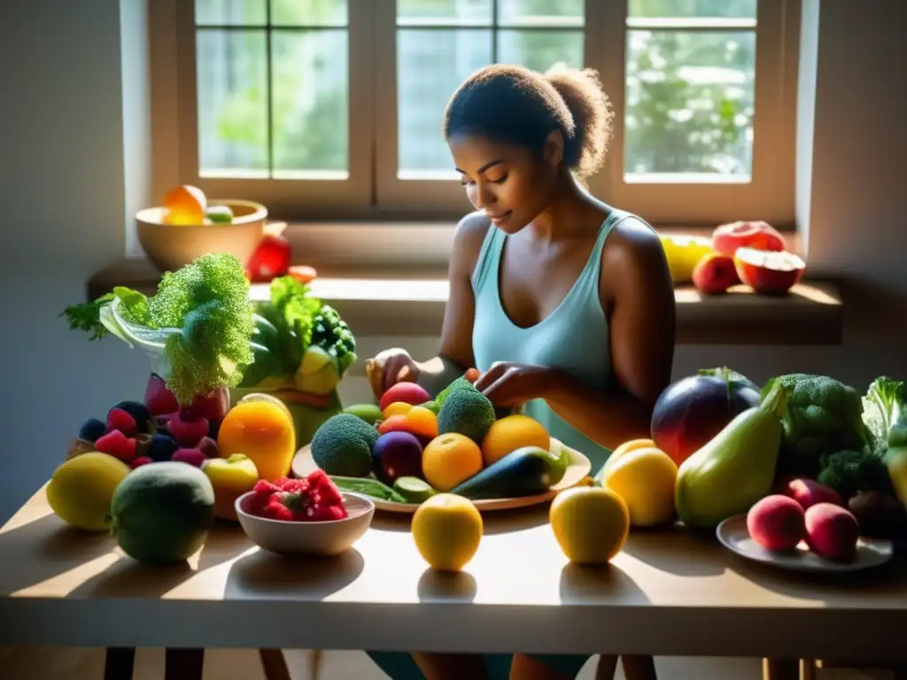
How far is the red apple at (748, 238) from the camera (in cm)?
276.8
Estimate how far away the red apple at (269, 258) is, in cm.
286.9
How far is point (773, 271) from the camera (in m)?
2.68
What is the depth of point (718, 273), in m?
2.70
